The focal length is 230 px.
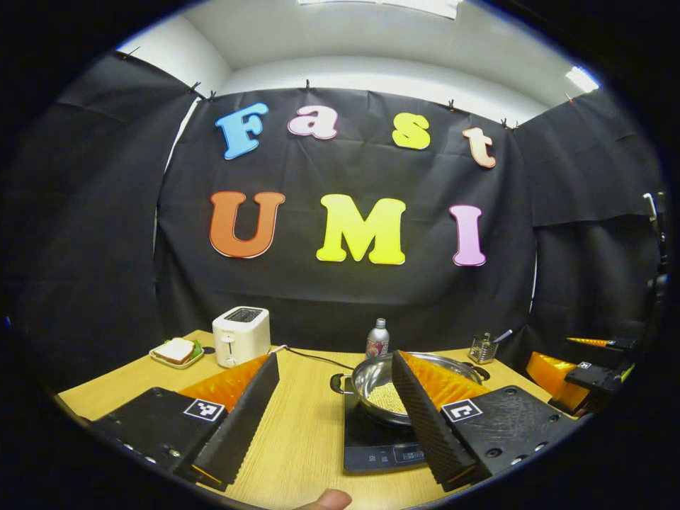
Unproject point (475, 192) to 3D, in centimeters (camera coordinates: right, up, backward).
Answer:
(60.7, 32.3, -85.1)

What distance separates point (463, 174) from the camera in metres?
0.863

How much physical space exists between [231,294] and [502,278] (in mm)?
1131

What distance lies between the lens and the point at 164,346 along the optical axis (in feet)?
1.460

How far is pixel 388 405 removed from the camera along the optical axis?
0.322 meters

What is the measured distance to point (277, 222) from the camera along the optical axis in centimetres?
82.8

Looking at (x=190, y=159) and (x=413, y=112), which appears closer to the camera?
(x=190, y=159)

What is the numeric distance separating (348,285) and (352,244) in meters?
0.177

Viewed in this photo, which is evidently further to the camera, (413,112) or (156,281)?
(413,112)

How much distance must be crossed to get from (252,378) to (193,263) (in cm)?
85.3

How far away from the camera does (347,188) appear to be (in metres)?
0.849

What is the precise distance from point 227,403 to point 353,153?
956 millimetres

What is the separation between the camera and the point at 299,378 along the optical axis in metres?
0.510

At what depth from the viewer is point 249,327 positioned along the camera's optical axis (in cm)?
50.9

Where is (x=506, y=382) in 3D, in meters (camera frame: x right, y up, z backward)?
(0.453, -0.389, -0.395)

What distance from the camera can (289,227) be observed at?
2.733 ft
